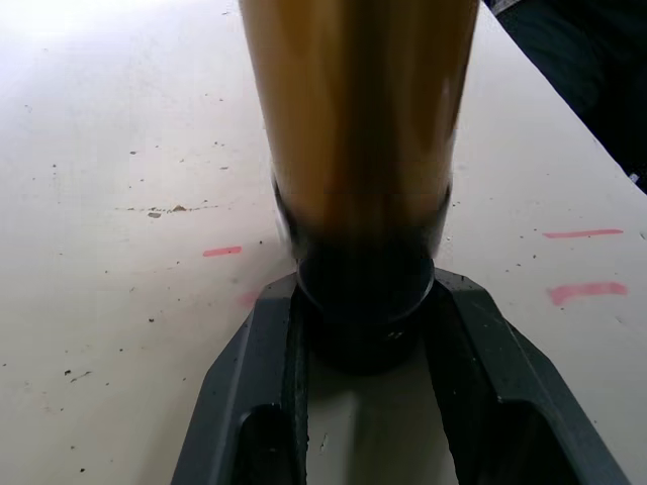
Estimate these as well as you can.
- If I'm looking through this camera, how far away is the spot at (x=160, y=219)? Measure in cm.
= 12.9
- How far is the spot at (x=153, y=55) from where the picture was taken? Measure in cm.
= 21.3
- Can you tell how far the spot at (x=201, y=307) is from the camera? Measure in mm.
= 106
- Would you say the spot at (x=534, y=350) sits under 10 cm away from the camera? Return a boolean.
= true
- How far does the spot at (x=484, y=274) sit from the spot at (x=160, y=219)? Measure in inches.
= 4.0
